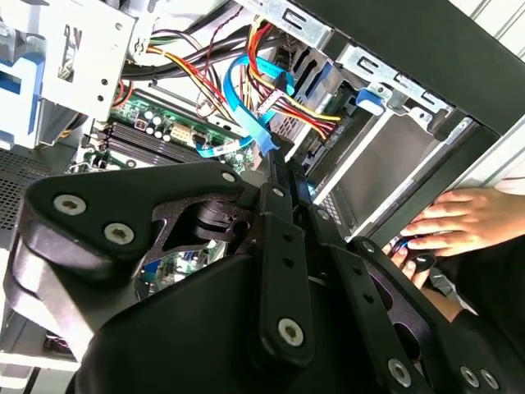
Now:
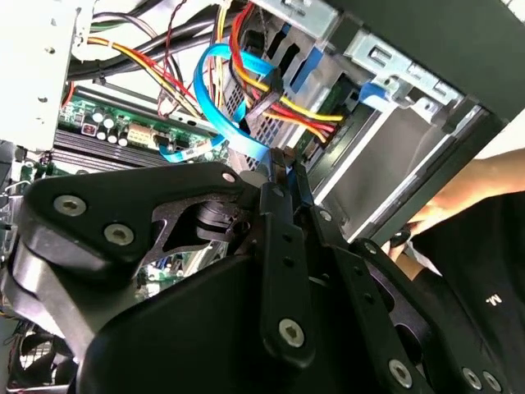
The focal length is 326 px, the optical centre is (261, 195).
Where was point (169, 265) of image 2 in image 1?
[196, 258]
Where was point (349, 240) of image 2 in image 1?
[348, 240]
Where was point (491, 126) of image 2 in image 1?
[483, 138]
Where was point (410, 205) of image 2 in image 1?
[408, 208]
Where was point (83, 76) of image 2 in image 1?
[139, 77]
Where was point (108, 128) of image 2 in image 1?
[156, 125]
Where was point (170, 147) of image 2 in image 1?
[205, 146]
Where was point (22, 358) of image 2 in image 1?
hidden
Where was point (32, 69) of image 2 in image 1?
[100, 59]
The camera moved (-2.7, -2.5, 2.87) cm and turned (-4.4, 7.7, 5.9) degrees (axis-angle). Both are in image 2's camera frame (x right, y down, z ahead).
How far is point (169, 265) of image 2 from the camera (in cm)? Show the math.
Match in image 1: (196, 258)
Lens distortion: small
Corrected for the turn = (196, 258) rotated by (4.4, -7.7, -5.9) degrees = (156, 243)
Disparity in y = 243 − 265 = -22 px
Pixels from centre = 243 − 195 = 48 px
Depth = (focal length × move down − pixels from centre × move ahead) ÷ disparity = (326 × (-2.5) − 48 × 2.87) ÷ (-22) = (-815 − 137.76) ÷ (-22) = -952.76 ÷ (-22) = 43.3 cm
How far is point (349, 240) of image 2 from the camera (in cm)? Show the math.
Match in image 1: (348, 240)
Lens distortion: small
Corrected for the turn = (348, 240) rotated by (4.4, -7.7, -5.9) degrees = (305, 207)
Disparity in x = 305 − 349 = -44 px
Pixels from centre = 305 − 261 = 44 px
Depth = (focal length × move right − pixels from centre × move ahead) ÷ disparity = (326 × (-2.7) − 44 × 2.87) ÷ (-44) = (-880.2 − 126.28) ÷ (-44) = -1006.48 ÷ (-44) = 22.9 cm
